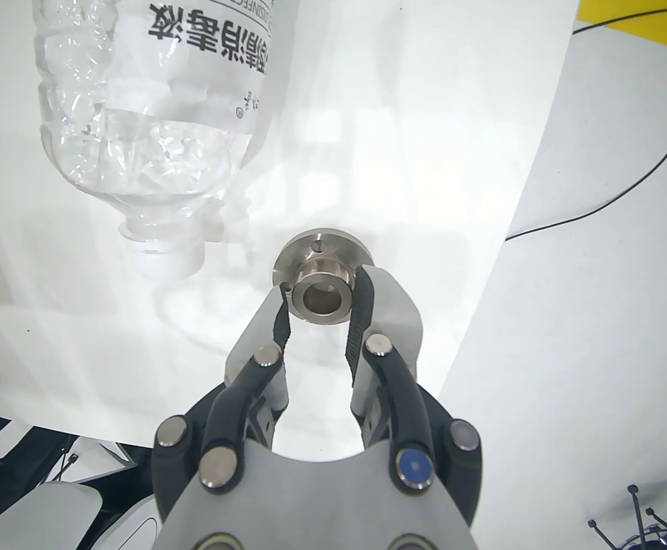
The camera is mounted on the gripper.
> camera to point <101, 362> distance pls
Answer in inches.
7.8 in
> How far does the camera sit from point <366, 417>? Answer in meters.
0.086 m
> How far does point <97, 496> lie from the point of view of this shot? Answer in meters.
0.430 m
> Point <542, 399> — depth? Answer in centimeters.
106.6 cm
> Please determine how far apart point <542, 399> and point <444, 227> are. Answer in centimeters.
134.8 cm
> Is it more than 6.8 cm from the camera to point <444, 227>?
Yes
